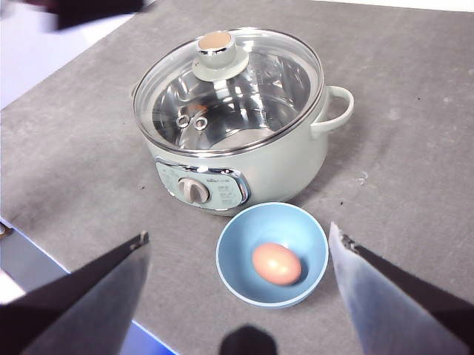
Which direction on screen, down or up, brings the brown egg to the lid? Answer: Up
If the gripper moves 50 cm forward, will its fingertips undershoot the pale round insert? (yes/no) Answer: No
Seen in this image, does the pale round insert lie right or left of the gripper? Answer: Left
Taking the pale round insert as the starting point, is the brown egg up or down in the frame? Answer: Down
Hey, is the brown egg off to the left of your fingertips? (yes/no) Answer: No
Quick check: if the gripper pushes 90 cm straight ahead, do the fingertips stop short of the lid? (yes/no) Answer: No
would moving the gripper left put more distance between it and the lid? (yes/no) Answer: No
